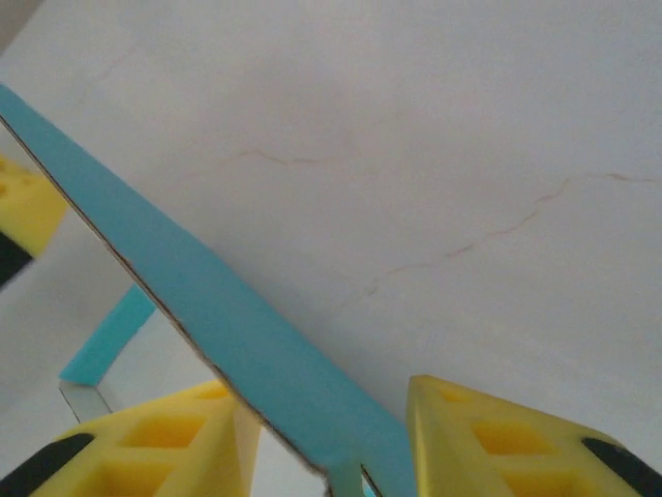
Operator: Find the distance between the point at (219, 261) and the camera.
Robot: 29.5 centimetres.
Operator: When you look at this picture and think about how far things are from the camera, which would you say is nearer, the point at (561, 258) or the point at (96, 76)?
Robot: The point at (561, 258).
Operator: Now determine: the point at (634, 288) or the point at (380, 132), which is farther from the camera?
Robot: The point at (380, 132).
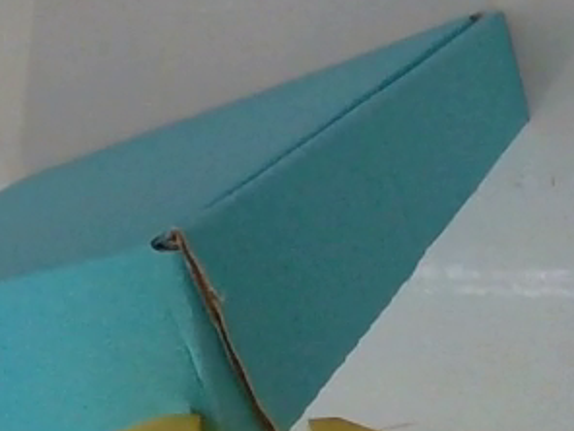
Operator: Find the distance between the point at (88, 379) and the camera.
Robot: 9.8 centimetres.
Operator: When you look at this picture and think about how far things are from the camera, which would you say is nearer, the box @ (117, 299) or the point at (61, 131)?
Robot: The box @ (117, 299).
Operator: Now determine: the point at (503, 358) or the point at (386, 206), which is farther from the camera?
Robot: The point at (503, 358).
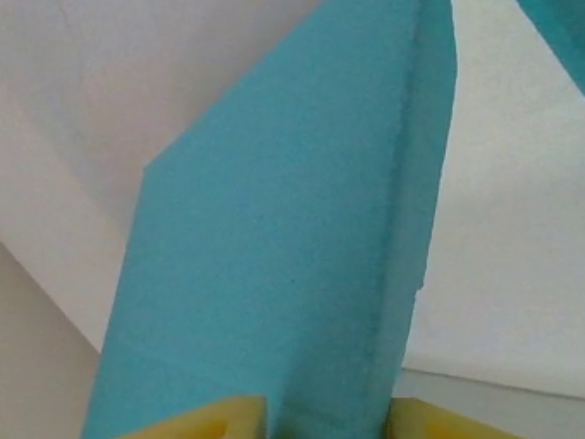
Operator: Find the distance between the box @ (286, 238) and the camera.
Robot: 10.9 centimetres.
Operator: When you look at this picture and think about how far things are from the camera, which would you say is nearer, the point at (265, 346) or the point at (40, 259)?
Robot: The point at (265, 346).
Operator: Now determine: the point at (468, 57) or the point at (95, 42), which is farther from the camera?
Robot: The point at (95, 42).
